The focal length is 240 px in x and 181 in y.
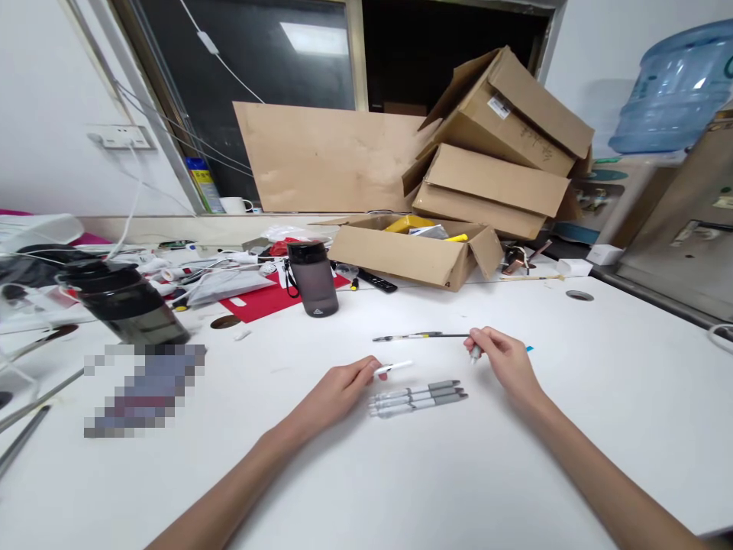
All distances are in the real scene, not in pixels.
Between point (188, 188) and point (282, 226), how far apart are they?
0.436 m

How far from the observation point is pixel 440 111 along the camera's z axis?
0.798 metres

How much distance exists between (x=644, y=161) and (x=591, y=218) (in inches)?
10.88

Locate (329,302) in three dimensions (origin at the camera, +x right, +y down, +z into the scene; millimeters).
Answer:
(-78, 84, 573)

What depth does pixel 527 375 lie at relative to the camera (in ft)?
0.888

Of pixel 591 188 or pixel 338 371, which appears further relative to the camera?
pixel 591 188

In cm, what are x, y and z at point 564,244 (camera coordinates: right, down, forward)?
(86.0, -17.7, 89.2)

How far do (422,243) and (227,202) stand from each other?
0.994 m

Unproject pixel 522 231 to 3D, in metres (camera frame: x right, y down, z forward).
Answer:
(0.543, -0.200, 0.743)

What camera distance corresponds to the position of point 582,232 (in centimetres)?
83.7

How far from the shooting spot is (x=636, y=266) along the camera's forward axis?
571 millimetres

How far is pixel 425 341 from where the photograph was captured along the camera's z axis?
1.555 ft

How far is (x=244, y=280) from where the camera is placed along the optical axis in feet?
2.311

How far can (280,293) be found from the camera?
2.351ft

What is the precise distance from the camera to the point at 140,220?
1.511m

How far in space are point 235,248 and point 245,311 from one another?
0.414 meters

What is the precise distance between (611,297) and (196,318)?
1051 mm

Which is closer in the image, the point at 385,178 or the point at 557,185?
the point at 557,185

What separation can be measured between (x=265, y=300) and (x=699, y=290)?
1100mm

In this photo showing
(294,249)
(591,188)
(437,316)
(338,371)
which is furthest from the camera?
(591,188)

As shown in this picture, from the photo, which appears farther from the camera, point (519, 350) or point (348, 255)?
point (348, 255)

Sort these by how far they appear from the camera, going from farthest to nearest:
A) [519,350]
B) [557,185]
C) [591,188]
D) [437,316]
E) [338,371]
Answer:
1. [591,188]
2. [557,185]
3. [437,316]
4. [338,371]
5. [519,350]

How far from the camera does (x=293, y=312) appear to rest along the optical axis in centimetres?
62.0
